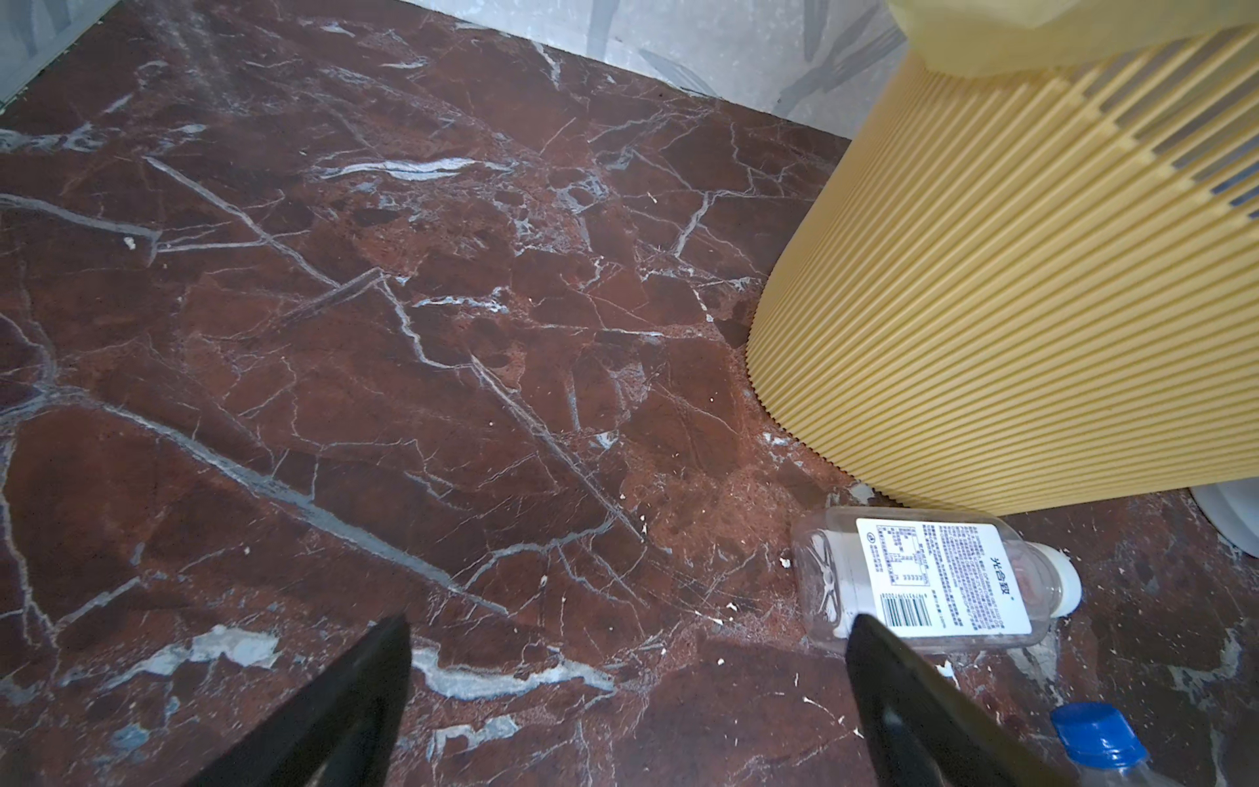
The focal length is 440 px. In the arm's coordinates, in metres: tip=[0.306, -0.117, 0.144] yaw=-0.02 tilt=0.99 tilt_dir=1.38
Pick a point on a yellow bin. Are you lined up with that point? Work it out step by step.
Yellow bin: at (1003, 342)
Going straight down, the gripper lands at: (551, 652)
Offset right in the image ≈ 0.152 m
Offset up in the image ≈ 0.096 m
Image right, in the arm's axes = (cos(yaw), sin(yaw)) = (cos(-0.02), sin(-0.02)) = (1.000, -0.020)
Image up, in the arm's axes = (-sin(yaw), cos(yaw)) = (0.020, 1.000)
Move = offset right × image right + offset up × image up = 0.152 × (1.000, -0.020) + 0.096 × (0.020, 1.000) = (0.154, 0.093) m
Goal = tip + move = (0.306, -0.117) + (0.154, 0.093) = (0.460, -0.024) m
Distance to move = √(0.154² + 0.093²) = 0.180 m
Lined up (within 0.02 m)? 0.180 ≥ 0.02, so no
